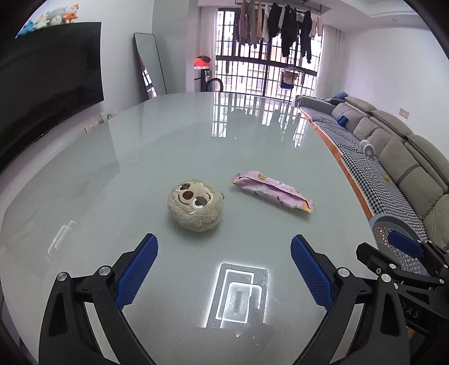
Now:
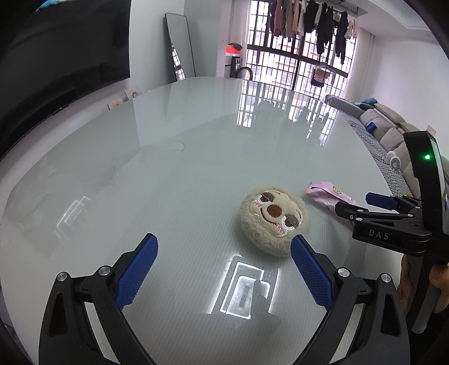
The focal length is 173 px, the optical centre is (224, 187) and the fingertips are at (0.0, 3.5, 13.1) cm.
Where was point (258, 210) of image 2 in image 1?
[176, 196]
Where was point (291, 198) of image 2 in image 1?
[205, 185]
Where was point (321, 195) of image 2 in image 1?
[248, 183]
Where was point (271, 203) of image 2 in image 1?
[186, 190]
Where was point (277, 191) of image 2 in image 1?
[194, 181]
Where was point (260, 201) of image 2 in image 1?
[179, 190]
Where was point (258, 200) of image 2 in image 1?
[178, 189]
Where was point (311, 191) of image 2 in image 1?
[237, 181]
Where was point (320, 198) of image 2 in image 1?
[248, 185]
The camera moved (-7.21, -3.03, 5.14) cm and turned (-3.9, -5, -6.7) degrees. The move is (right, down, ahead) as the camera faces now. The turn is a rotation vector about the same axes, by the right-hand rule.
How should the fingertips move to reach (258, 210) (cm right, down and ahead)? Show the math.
Match in image 1: (176, 196)
Lens distortion: small
Without the rotation = (176, 196) rotated by (3.9, 5, 6.7) degrees = (192, 179)
Disparity in x = 192 − 258 = -66 px
Pixels from centre = 192 − 224 = -32 px
Depth = (focal length × move right − pixels from centre × move ahead) / disparity = (173 × (-7.21) − (-32) × 5.14) / (-66) = (-1247.33 − (-164.48)) / (-66) = -1082.85 / (-66) = 16.4 cm
Right of the camera = (x − centre x) × depth / focal length = (258 − 224) × 16.4 / 173 = 3.2 cm
Down from the camera = (y − centre y) × depth / focal length = (210 − 187) × 16.4 / 173 = 2.2 cm
From the fingertips = (right, down, depth) − fingertips = (3.2, 2.2, 16.4) − (0.0, 3.5, 13.1) = (3.2, -1.3, 3.3) cm
Is that point where the fingertips would close? no
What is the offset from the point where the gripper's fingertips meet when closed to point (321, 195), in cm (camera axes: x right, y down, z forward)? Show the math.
Match in image 1: (248, 183)
Lens distortion: too large to triangulate
Depth by eye ≈ 20.8 cm
Right of the camera ≈ 13.1 cm
Down from the camera ≈ 1.1 cm
From the fingertips = (right, down, depth) − fingertips = (13.1, 1.1, 20.8) − (0.0, 3.5, 13.1) = (13.1, -2.4, 7.7) cm
Is that point where the fingertips would close? no
